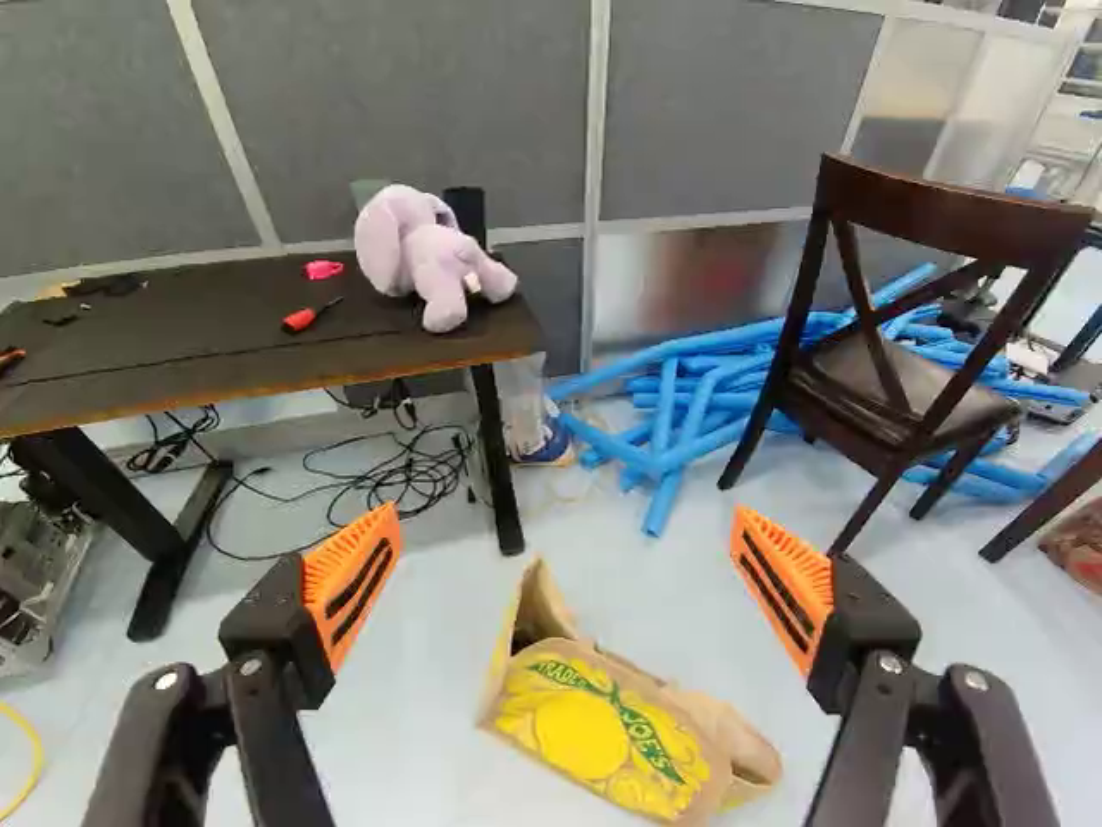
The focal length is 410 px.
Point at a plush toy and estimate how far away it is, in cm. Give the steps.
Location: (410, 242)
Opposite edges: (369, 204), (465, 302)
Apparent span = sqrt((465 - 369)^2 + (302 - 204)^2) = 137 px
Real span ≈ 25.5 cm
Depth = focal length * real span / apparent span = 410 * 25.5 / 137 = 76.3 cm
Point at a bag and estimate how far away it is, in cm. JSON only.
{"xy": [663, 750], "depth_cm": 66.2}
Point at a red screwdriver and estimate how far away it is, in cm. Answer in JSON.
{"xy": [300, 319], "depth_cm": 76.5}
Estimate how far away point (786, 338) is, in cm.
100.0
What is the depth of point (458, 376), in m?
1.475
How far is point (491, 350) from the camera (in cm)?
73.9
